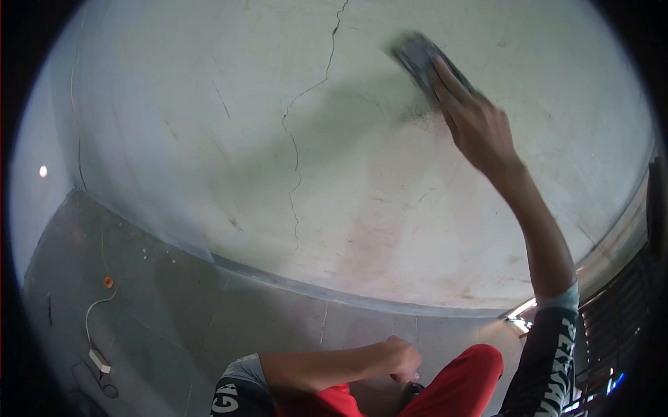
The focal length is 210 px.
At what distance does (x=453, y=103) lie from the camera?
0.217 m

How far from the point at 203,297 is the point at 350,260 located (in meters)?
0.573

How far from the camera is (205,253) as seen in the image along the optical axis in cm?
68.2

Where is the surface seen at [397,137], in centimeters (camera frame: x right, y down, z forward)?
(9.6, -11.7, 32.0)

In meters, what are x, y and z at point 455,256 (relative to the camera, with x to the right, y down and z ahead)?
(0.322, 0.126, 0.512)

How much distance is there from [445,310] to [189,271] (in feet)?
3.575

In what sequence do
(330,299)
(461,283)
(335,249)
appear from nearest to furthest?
(335,249) < (461,283) < (330,299)

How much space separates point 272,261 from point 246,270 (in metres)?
0.185

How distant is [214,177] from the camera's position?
42.2 cm

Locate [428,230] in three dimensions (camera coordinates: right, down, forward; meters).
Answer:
(0.207, 0.045, 0.455)

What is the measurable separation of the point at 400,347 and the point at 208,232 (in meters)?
0.613

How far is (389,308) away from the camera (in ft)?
2.541

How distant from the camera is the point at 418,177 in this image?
0.364 meters

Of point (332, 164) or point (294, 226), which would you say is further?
point (294, 226)

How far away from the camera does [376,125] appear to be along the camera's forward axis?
1.021ft

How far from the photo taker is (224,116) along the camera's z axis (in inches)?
12.60

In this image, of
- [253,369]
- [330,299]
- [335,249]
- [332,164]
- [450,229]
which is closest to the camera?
[253,369]

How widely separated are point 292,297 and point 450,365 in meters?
0.593

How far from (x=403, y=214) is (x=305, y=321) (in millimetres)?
540

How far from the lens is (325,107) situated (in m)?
0.301

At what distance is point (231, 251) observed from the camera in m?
0.643

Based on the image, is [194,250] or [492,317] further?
[492,317]

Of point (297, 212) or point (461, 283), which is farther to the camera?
point (461, 283)
